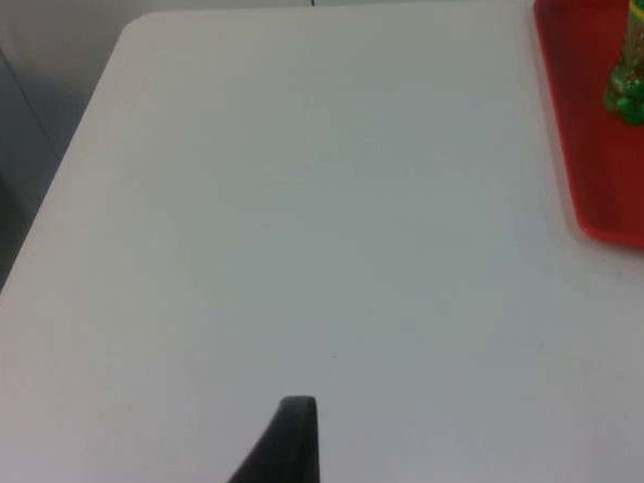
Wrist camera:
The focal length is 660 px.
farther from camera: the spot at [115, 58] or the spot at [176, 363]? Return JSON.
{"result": "spot at [115, 58]"}

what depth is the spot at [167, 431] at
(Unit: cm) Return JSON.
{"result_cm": 42.4}

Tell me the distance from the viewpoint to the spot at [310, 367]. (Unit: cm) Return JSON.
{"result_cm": 44.5}

